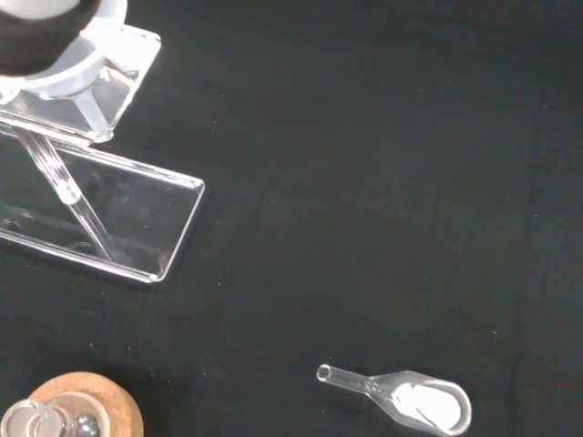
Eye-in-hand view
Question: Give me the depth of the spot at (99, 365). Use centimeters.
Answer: About 40.1 centimeters

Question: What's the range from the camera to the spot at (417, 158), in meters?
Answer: About 0.491 meters

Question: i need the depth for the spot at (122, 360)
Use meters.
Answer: About 0.403 meters

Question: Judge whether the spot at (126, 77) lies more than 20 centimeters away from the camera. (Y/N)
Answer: Y

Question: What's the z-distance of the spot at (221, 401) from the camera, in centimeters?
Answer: About 39.1 centimeters

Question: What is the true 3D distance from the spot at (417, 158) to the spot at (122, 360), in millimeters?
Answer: About 293 millimeters

